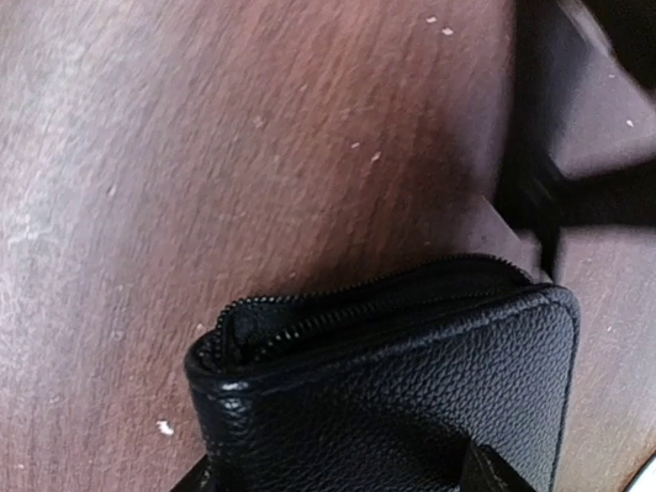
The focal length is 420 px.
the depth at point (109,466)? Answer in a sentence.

It's roughly 0.093 m from the lens.

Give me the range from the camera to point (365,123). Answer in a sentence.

That's 0.102 m.

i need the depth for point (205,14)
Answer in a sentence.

Point (205,14) sits about 0.086 m away.

